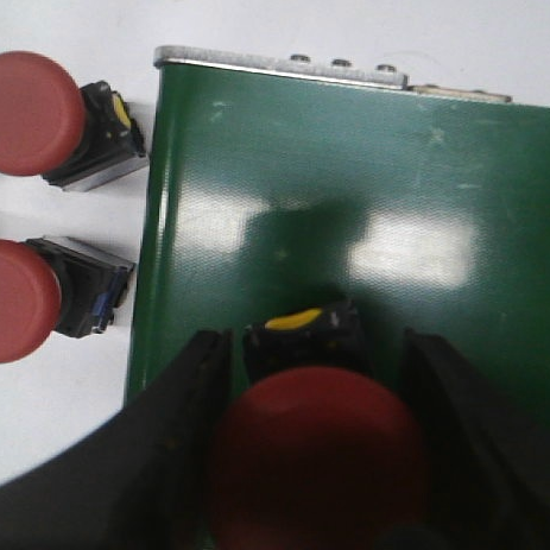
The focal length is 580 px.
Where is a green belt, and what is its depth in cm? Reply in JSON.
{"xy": [471, 254], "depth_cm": 18.7}
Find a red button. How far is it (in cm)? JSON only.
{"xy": [318, 460], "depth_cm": 9.9}
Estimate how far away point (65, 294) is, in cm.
19.8
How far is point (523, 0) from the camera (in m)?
0.252
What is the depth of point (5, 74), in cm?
18.2
